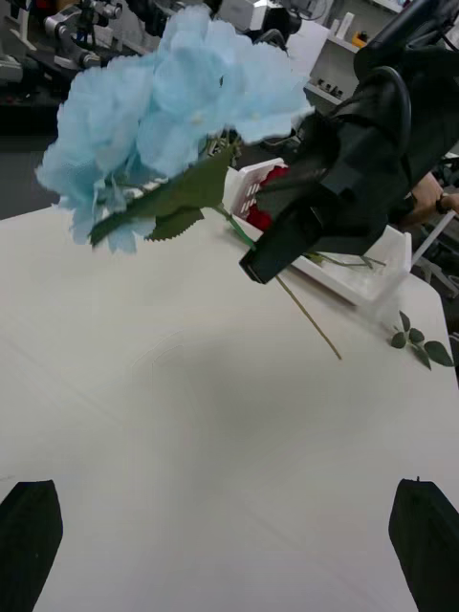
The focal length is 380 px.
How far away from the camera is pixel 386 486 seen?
1.390 feet

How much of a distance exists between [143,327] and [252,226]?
0.361 metres

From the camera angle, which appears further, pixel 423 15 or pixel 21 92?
pixel 21 92

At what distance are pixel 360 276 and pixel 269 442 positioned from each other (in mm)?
539

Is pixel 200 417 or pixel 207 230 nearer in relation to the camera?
pixel 200 417

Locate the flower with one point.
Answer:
(163, 105)

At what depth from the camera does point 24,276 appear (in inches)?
17.57

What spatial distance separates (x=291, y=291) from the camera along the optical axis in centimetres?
67.7

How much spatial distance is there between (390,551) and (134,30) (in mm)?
6329

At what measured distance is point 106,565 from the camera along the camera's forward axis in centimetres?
26.5

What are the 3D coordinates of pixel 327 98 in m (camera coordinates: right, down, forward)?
(1.320, -2.753, 4.911)

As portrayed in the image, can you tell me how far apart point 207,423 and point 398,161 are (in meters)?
0.296

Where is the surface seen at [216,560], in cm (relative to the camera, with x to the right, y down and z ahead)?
(-0.9, 20.3, 29.6)

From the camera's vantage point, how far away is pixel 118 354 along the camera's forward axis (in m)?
0.415

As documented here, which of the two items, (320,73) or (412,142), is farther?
(320,73)

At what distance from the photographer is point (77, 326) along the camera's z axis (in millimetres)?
422

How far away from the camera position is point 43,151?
2.436 meters

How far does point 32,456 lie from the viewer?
0.984ft
